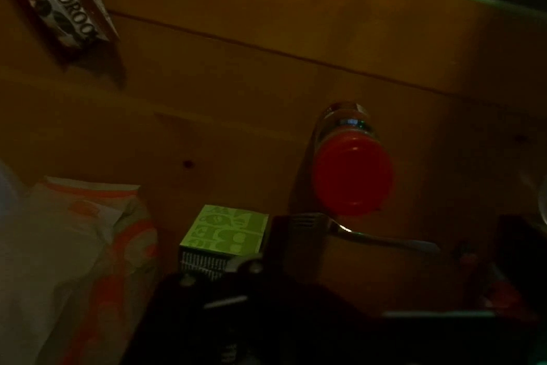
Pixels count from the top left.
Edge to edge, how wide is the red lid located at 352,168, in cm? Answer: 5.0 cm
